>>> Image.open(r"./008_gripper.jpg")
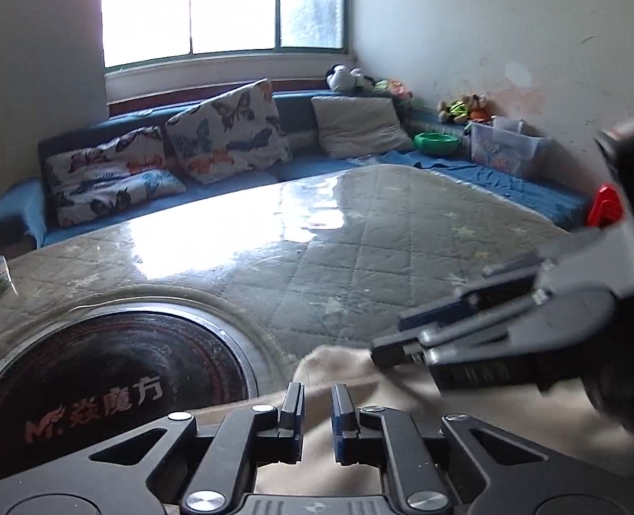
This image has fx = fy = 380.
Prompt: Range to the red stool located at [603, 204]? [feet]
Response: Its depth is about 4.4 feet.

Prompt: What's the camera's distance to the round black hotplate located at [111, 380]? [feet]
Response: Looks like 0.8 feet.

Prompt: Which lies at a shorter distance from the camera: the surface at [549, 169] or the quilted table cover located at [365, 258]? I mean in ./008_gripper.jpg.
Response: The quilted table cover located at [365, 258] is nearer the lens.

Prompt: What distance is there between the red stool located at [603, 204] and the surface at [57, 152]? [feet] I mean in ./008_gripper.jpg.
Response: About 8.3 feet.

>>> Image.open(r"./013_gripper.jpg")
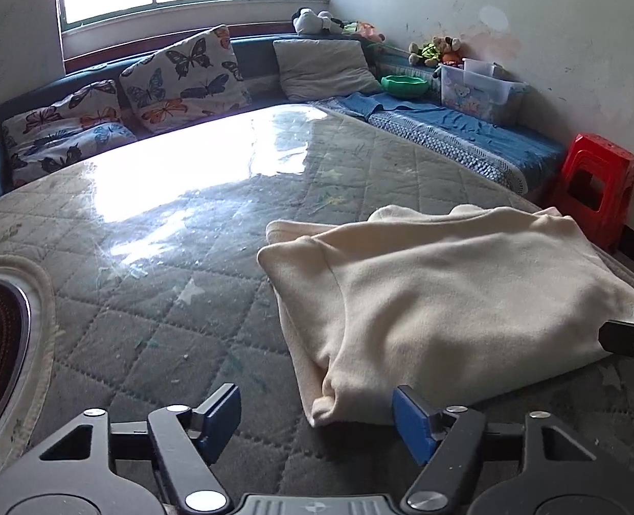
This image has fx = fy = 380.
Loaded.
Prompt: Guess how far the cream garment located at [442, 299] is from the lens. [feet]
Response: I'd say 0.7 feet.

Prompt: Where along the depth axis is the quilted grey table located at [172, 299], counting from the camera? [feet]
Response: It's 0.8 feet away.

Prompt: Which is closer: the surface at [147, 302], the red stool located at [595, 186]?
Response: Should be the surface at [147, 302].

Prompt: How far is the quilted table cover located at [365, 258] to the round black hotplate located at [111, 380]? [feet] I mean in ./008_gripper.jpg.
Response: About 0.9 feet apart.

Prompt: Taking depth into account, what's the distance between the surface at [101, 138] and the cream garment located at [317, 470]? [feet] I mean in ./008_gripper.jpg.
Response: I'd say 6.3 feet.

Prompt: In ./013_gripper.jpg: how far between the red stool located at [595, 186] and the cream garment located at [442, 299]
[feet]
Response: Approximately 5.3 feet.

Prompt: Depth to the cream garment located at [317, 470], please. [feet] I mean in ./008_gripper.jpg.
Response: It's roughly 0.5 feet from the lens.

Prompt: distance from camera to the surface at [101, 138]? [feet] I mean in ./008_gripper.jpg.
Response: Around 5.2 feet.

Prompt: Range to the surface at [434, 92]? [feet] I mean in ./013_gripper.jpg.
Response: Roughly 6.4 feet.

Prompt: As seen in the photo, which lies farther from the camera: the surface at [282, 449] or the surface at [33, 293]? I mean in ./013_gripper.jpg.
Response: Probably the surface at [33, 293].

